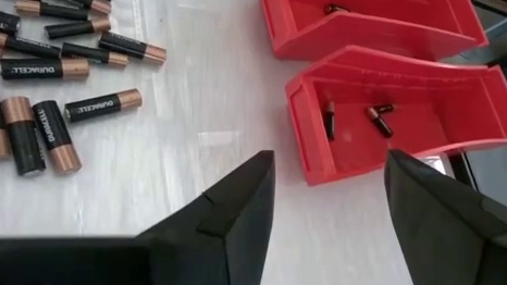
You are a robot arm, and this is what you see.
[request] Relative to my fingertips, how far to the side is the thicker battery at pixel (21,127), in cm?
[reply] Left by 18.0 centimetres.
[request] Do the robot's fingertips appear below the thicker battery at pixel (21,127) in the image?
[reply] Yes.
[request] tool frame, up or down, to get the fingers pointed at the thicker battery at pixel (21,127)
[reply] Down.
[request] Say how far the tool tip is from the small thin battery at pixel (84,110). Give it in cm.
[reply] Approximately 20.2 centimetres.
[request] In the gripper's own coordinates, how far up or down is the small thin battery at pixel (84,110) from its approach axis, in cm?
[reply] Down by 2.9 centimetres.
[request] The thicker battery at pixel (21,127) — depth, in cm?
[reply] Approximately 21.3 centimetres.
